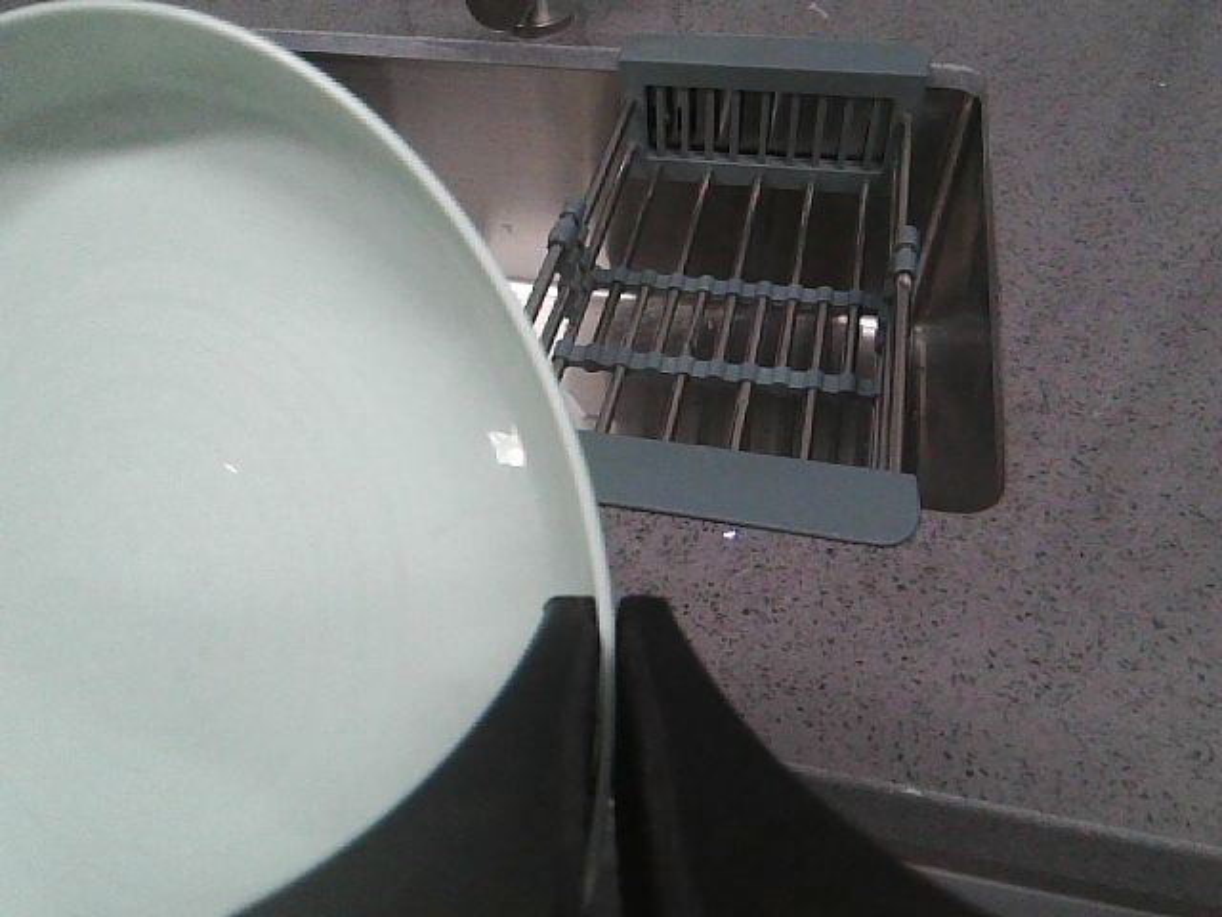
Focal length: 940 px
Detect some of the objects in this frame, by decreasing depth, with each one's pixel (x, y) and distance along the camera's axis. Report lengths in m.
stainless steel sink: [514, 130], 0.680 m
gray dish drying rack: [722, 316], 0.563 m

